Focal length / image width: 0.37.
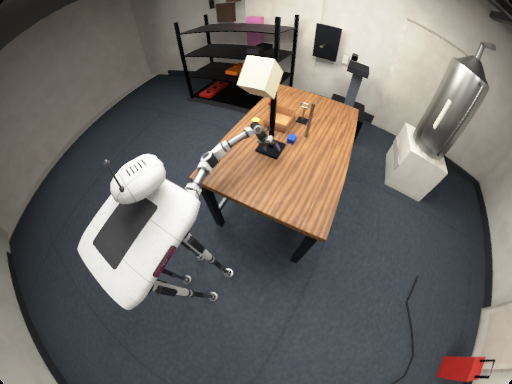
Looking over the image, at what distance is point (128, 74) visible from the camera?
12.999 feet

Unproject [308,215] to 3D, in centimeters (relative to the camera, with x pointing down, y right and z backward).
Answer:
(14.3, 32.0, -113.0)

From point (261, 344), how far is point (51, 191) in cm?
458.7

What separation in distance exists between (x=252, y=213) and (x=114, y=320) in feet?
6.776

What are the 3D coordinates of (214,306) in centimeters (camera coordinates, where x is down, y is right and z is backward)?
(108.1, -39.2, -155.4)

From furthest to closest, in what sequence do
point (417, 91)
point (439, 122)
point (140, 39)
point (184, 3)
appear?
point (140, 39), point (184, 3), point (417, 91), point (439, 122)

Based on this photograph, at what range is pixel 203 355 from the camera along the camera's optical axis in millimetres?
1276

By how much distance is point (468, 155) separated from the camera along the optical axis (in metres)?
2.037

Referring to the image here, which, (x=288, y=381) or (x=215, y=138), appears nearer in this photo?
(x=288, y=381)

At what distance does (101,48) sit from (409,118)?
7.115 metres

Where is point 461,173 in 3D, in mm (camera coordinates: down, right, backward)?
(-391, 4344, -2335)

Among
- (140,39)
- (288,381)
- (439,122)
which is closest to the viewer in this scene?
(288,381)

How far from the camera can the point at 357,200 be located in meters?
2.144

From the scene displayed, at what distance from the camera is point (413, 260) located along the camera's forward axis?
1.670 m

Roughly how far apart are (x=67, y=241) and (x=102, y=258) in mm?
2663

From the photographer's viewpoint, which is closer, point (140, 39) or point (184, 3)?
point (184, 3)

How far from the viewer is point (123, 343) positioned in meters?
1.229

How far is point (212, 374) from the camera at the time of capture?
1.166 meters

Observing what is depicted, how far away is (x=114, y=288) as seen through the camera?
467mm

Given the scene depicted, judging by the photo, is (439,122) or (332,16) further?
(332,16)

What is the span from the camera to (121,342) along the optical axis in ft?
4.038

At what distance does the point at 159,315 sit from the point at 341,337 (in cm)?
180.1

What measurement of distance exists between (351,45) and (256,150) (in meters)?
2.641
